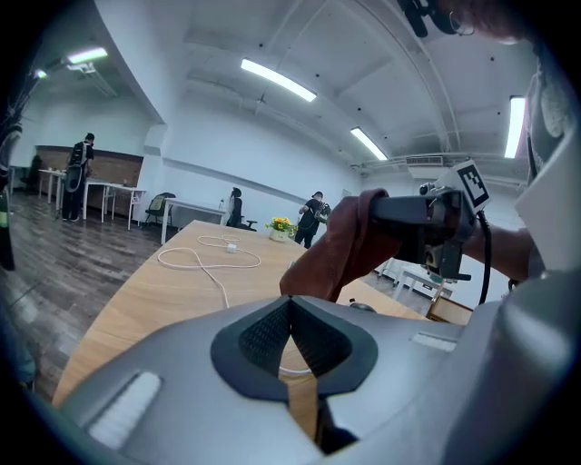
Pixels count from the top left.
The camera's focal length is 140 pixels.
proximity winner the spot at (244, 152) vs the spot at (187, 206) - the spot at (187, 206)
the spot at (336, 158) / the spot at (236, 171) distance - 2.9 meters
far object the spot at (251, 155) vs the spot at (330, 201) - the spot at (330, 201)
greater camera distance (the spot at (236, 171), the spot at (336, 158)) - the spot at (336, 158)
